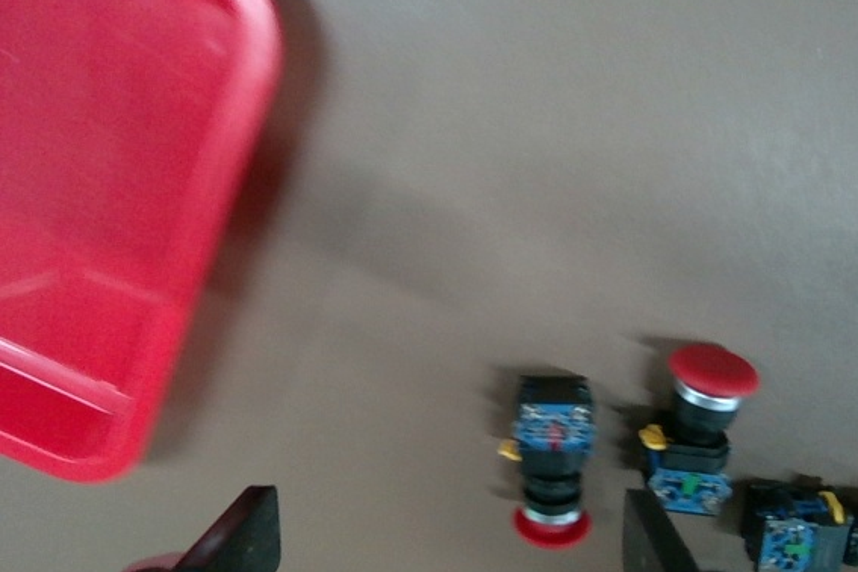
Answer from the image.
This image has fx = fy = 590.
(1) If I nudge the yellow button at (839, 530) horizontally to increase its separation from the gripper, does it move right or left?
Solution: right
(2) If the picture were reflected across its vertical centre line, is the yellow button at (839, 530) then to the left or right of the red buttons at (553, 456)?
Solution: left
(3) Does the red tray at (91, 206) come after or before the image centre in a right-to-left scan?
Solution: after
